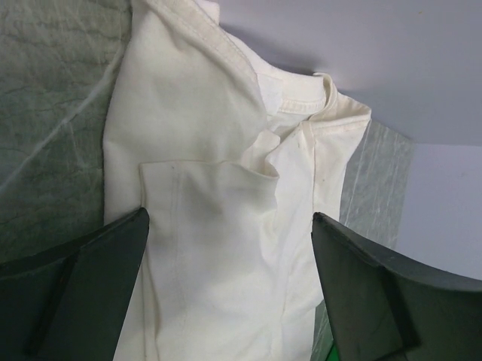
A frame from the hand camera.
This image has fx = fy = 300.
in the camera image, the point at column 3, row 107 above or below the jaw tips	above
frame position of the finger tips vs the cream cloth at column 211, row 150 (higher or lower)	lower
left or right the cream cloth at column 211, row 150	left
